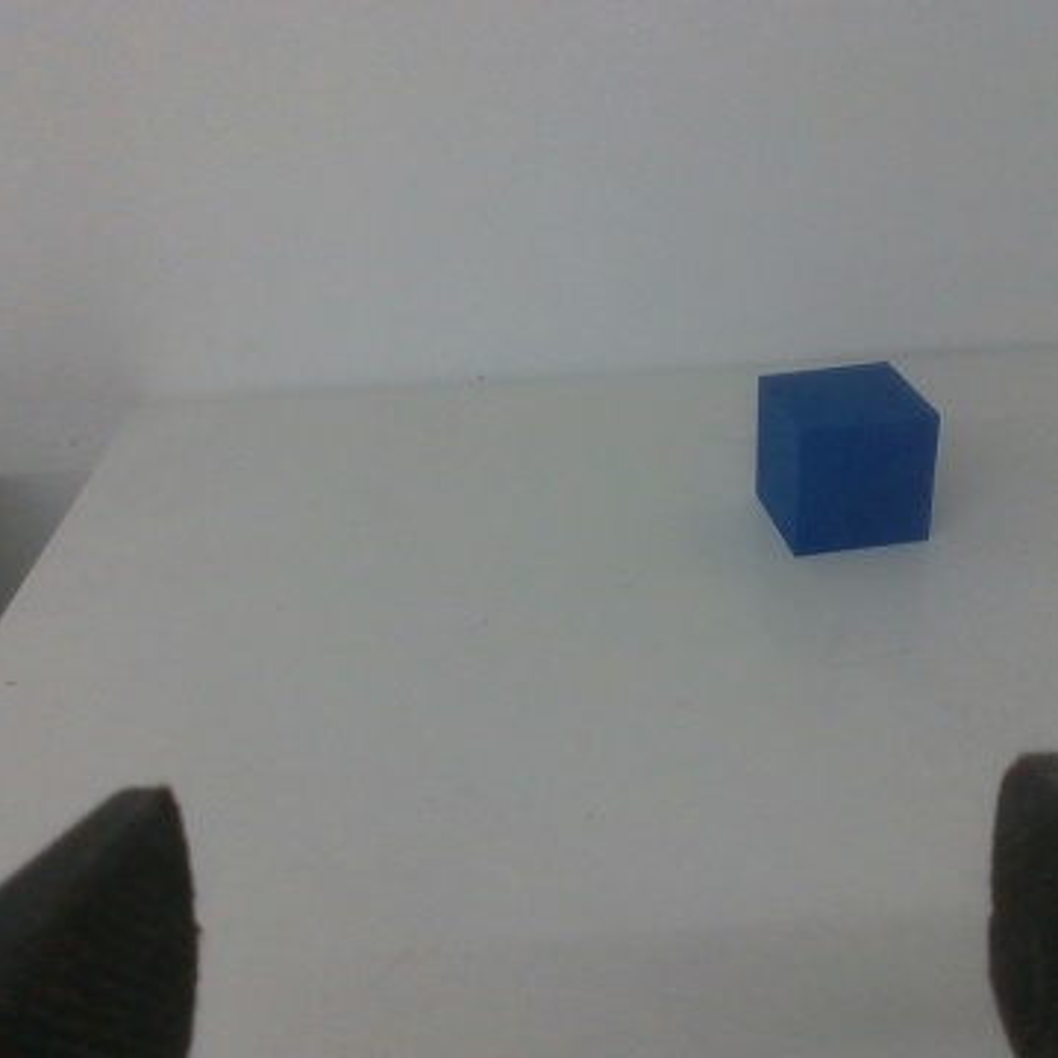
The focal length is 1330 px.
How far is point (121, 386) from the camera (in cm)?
62.4
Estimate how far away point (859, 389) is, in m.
0.486
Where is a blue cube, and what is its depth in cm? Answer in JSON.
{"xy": [847, 456], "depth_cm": 46.6}
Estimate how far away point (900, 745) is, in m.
0.383
